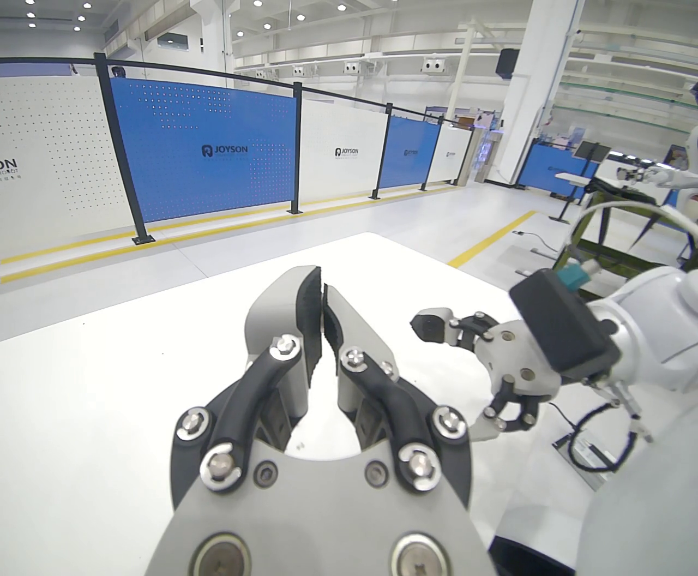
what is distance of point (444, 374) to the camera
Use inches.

15.8 in

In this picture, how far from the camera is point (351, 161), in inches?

121.7 in

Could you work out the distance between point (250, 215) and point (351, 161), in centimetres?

143.8 cm

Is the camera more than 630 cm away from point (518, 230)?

nope

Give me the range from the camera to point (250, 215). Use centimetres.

251.2 cm

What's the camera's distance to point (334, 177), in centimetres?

302.5 cm

